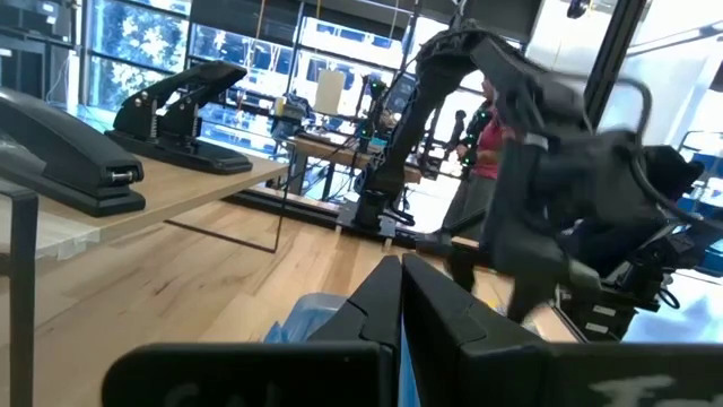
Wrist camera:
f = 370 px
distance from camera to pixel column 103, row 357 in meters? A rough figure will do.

Approximately 0.32 m.

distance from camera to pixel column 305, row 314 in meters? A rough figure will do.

Approximately 0.44 m.

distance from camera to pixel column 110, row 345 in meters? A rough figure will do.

Approximately 0.34 m.

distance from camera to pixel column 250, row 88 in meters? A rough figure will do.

Approximately 3.56 m.

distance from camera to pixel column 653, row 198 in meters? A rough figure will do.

Approximately 0.30 m.

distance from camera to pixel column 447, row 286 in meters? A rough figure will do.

Approximately 0.08 m.

